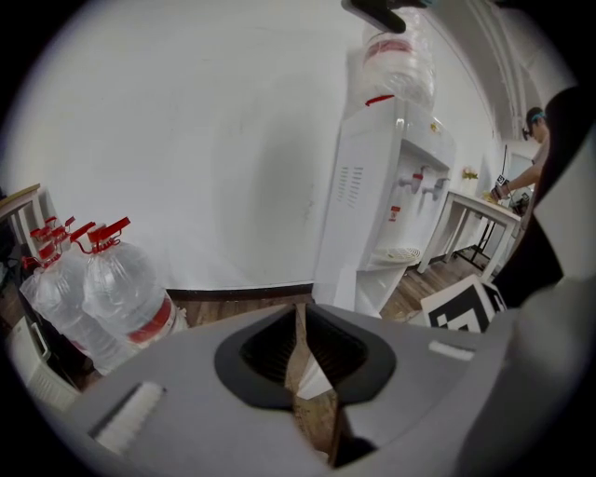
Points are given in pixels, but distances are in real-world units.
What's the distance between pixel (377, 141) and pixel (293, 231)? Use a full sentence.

Measured in 3D, the distance from pixel (377, 141) to pixel (293, 231) is 41.5 centimetres.

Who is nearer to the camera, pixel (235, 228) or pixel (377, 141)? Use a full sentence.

Of pixel (235, 228) and pixel (377, 141), the shallower in depth is pixel (377, 141).

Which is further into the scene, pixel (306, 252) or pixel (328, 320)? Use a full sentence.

Of the pair pixel (306, 252) and pixel (328, 320), the one farther out is pixel (306, 252).

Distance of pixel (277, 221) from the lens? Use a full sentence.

The distance from the camera to pixel (277, 221) comes out to 52.8 centimetres.

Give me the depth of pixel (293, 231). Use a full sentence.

From where the picture was taken, pixel (293, 231) is about 56.4 centimetres away.

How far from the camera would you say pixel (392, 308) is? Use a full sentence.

The z-distance from the camera to pixel (392, 308) is 67.3 centimetres.

